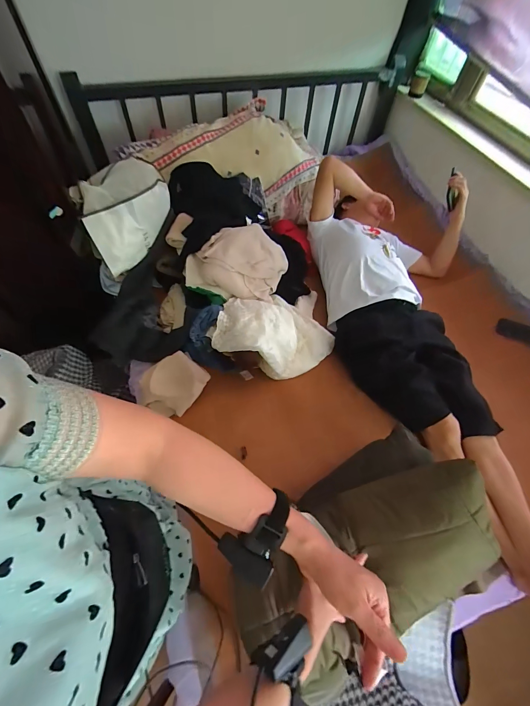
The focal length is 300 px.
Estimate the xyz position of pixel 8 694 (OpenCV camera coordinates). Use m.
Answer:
(-0.152, 0.202, 0.178)

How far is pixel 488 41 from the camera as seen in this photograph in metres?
1.150

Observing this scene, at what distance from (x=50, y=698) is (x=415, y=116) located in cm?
203.4

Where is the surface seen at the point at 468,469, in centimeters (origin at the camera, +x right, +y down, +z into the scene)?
(36.1, 20.6, 53.4)

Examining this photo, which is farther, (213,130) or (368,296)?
(213,130)

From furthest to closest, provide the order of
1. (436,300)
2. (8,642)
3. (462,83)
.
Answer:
(462,83) → (436,300) → (8,642)

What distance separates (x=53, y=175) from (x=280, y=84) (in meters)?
1.037

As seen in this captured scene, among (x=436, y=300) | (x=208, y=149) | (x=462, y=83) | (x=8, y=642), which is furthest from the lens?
(x=462, y=83)

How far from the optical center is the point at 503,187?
1.298 metres

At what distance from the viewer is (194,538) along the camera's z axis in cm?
76.8

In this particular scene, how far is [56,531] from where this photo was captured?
22.5cm

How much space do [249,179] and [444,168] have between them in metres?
0.954

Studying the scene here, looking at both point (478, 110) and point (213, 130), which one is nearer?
point (213, 130)

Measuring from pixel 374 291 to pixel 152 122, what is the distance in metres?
1.230

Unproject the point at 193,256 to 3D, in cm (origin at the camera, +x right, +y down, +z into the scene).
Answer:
(-23.6, -32.1, 99.7)

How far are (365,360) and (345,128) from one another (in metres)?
1.708

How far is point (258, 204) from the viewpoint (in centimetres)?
126.1

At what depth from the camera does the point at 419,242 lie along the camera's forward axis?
65.42 inches

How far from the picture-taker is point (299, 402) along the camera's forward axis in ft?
3.254

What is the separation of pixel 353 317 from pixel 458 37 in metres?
1.435

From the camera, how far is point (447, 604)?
2.317 feet

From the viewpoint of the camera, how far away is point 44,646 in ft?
0.665

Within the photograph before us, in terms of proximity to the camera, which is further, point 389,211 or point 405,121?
point 405,121
